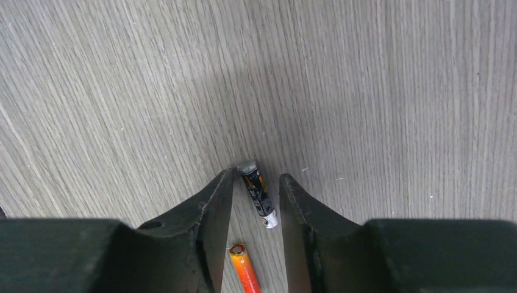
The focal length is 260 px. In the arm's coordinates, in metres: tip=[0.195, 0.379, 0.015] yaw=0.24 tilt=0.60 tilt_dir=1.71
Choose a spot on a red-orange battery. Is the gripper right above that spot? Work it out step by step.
Red-orange battery: pixel (239, 256)
Spot straight below the gripper: (254, 177)
Offset right in the picture ≈ -0.009 m
Offset up in the picture ≈ -0.050 m
Picture right, in the arm's axes = (cos(yaw), sin(yaw)) = (cos(0.24), sin(0.24)) = (0.971, 0.238)
Picture up, in the arm's axes = (-sin(yaw), cos(yaw)) = (-0.238, 0.971)
Move = offset right × picture right + offset up × picture up = -0.009 × (0.971, 0.238) + (-0.050) × (-0.238, 0.971) = (0.003, -0.051) m
Goal = tip + move = (0.195, 0.379) + (0.003, -0.051) = (0.198, 0.328) m
Distance to move = √(0.003² + (-0.051)²) = 0.051 m
Lined up (within 0.02 m)? 0.051 ≥ 0.02, so no
